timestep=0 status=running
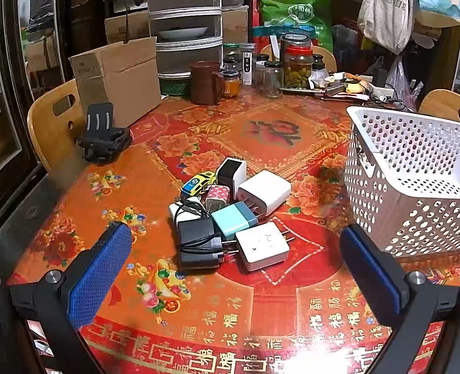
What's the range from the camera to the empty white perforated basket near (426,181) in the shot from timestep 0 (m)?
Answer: 0.377 meters
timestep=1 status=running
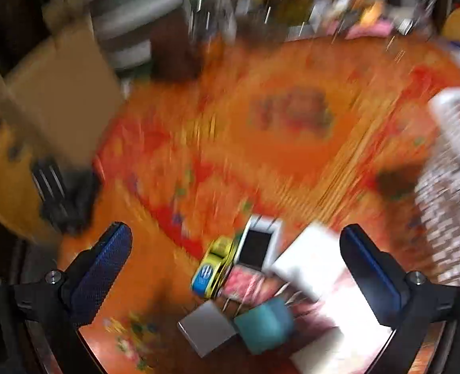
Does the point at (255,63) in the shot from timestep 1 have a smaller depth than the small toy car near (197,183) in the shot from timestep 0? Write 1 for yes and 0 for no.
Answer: 0
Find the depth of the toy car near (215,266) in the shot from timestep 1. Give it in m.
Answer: 0.244 meters
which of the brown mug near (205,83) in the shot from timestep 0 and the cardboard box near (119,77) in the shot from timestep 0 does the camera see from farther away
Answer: the brown mug
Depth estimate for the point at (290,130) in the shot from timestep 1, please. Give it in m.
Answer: 0.361 meters
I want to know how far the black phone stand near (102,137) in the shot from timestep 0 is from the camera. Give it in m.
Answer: 0.469 meters
